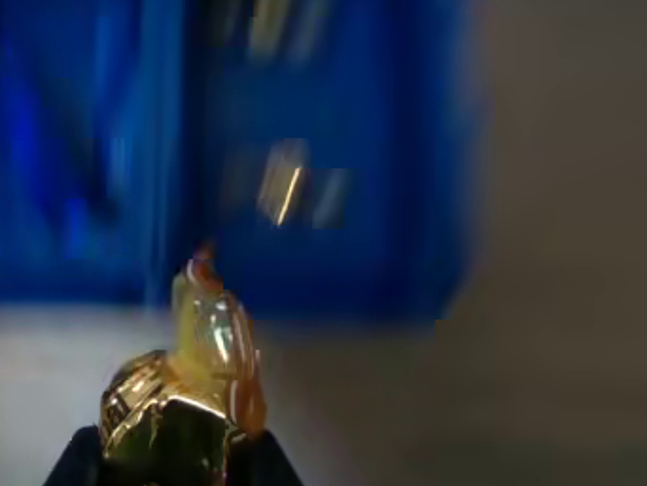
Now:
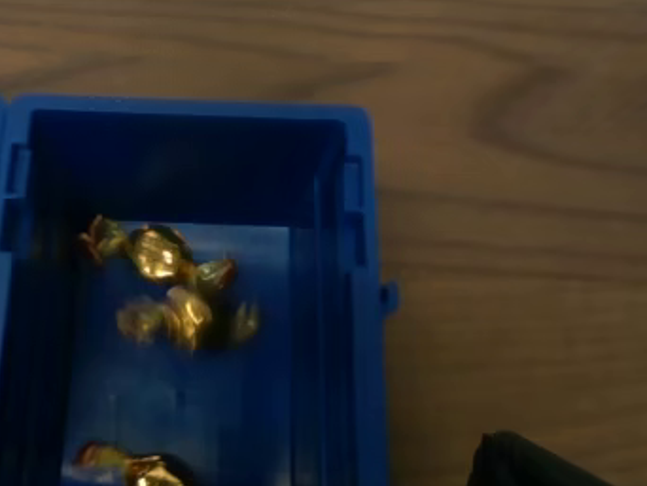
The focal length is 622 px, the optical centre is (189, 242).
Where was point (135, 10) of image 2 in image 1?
out of view
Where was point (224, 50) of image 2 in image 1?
out of view
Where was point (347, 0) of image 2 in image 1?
out of view
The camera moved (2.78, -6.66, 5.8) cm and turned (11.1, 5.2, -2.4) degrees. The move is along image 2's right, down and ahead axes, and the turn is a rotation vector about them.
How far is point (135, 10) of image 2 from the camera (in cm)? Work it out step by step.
In image 1: out of view, so can't triangulate
Estimated depth: about 27.9 cm
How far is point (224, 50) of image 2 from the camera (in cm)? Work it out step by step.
In image 1: out of view, so can't triangulate
Estimated depth: about 27.4 cm
